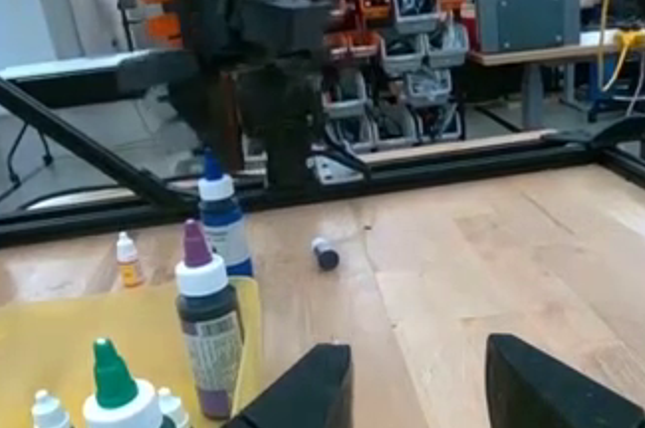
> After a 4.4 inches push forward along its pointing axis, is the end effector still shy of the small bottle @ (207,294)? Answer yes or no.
yes
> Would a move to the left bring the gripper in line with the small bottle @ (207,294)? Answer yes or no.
yes
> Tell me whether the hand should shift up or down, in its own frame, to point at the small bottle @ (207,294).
down
